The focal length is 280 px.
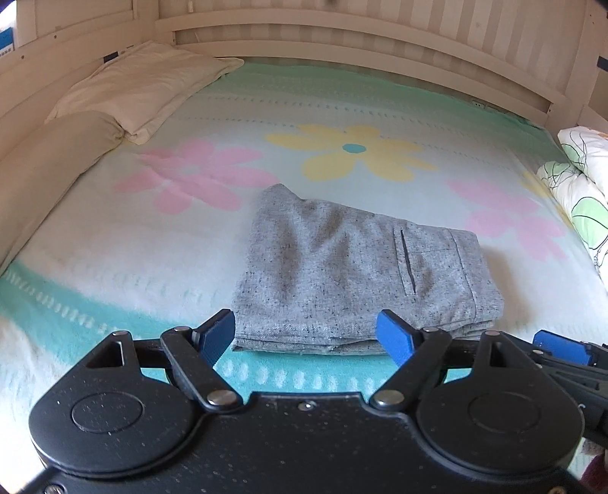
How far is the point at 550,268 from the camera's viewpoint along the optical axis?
322 mm

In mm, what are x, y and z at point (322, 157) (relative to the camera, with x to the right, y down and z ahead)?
(26, -169, 481)

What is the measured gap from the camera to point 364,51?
92.3 centimetres

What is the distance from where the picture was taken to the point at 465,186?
0.452 m

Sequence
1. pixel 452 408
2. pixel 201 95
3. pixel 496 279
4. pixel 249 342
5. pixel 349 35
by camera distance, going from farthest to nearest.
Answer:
pixel 349 35 → pixel 201 95 → pixel 496 279 → pixel 249 342 → pixel 452 408

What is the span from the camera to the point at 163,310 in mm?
268

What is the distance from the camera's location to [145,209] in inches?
14.15

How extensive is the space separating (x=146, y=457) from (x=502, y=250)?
43.9 centimetres

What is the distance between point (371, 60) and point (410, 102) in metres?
0.376

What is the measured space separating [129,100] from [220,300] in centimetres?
61.5

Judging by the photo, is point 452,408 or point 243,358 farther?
point 243,358

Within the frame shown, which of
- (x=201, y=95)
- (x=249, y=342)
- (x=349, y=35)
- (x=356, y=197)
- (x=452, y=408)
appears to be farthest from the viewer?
(x=349, y=35)

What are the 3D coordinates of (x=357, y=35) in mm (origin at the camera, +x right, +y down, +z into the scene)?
(202, -879, 880)

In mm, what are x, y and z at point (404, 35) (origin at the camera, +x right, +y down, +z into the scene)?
(381, -860, 822)

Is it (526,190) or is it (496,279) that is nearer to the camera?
(496,279)

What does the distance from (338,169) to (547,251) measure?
388 millimetres

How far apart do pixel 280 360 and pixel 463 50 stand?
49.74 inches

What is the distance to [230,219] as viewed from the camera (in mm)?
358

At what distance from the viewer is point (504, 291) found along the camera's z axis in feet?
0.962

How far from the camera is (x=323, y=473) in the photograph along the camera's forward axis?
0.041 m

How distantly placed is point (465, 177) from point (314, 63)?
88.6 cm

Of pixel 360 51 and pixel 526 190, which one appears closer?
pixel 526 190

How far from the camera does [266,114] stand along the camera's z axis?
0.603 meters
